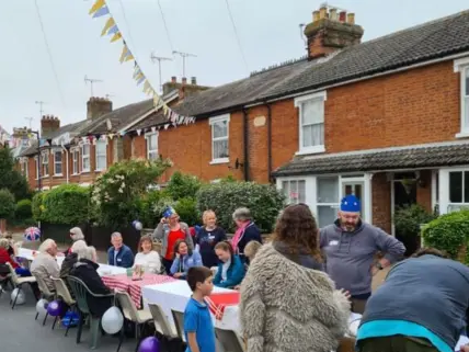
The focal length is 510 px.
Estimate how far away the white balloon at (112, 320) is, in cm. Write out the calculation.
Opposite edges: (112, 305), (112, 334)
True span ≈ 37.5 cm
Span in pixels = 334 - 305 = 29 px
Distance from the camera = focal length × true span / span in pixels = 510 × 37.5 / 29 = 659.5 cm
